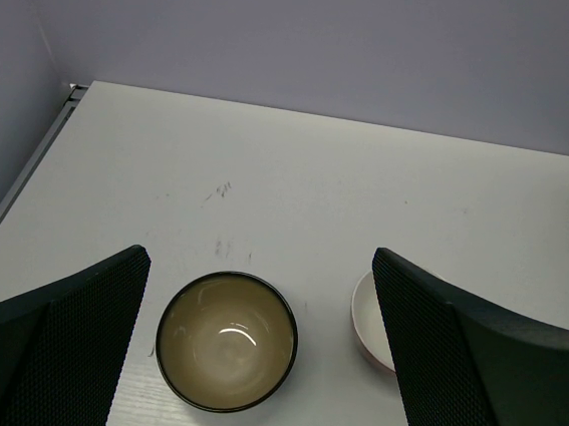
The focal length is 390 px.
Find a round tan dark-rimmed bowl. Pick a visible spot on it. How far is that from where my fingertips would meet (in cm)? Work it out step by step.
Where the fingertips would meet: pixel (258, 254), depth ≈ 14.9 cm
Round tan dark-rimmed bowl: pixel (228, 333), depth ≈ 39.4 cm
Ahead = object depth - fingertip depth = 39.4 - 14.9 = 24.5 cm
Right of the fingertips ≈ -4.0 cm
Down from the fingertips ≈ 10.8 cm
Total distance = √(ahead² + right² + down²) = √(24.5² + (-4.0)² + 10.8²) = 27.1 cm
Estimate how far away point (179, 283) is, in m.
0.439
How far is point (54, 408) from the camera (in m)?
0.089
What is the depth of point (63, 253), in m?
0.450
